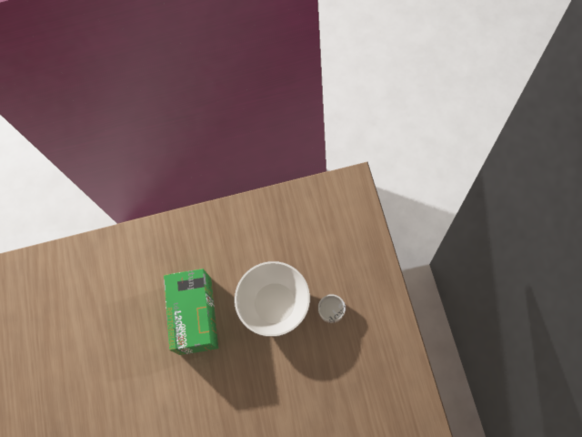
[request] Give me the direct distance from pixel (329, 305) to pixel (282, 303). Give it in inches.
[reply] 2.6 inches
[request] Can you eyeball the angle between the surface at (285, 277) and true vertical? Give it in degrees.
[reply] 34 deg
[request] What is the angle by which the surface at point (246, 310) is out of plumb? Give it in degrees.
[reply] 32 deg
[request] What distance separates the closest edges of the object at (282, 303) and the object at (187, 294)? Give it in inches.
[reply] 1.4 inches
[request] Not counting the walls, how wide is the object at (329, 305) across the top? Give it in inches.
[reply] 1.3 inches
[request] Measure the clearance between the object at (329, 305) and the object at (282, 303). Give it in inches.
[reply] 0.7 inches
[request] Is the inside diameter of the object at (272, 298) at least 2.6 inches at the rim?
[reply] Yes
